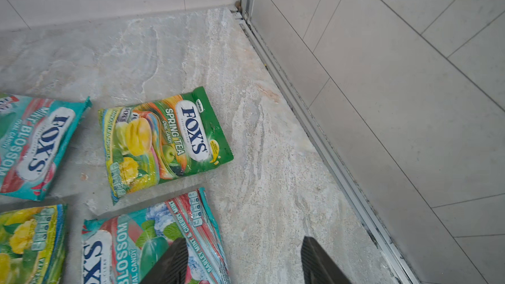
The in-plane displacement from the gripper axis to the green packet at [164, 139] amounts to 4.2in to the left and 1.3in down.
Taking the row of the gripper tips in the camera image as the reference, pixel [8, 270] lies below it.
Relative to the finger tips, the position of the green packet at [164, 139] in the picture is higher.
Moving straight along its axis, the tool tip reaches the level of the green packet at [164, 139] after 7.1in.
